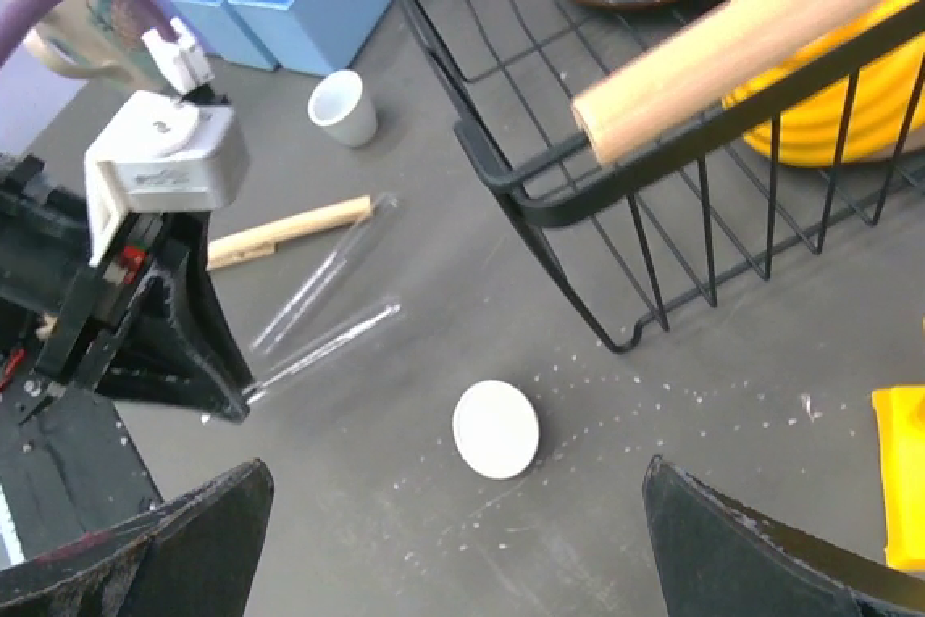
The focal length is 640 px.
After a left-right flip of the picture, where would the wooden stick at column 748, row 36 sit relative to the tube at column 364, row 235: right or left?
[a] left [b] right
[a]

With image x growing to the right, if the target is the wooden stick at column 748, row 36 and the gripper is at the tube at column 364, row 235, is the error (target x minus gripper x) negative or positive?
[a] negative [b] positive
[b]

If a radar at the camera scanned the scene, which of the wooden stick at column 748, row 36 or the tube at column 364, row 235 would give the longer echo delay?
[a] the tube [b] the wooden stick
[a]

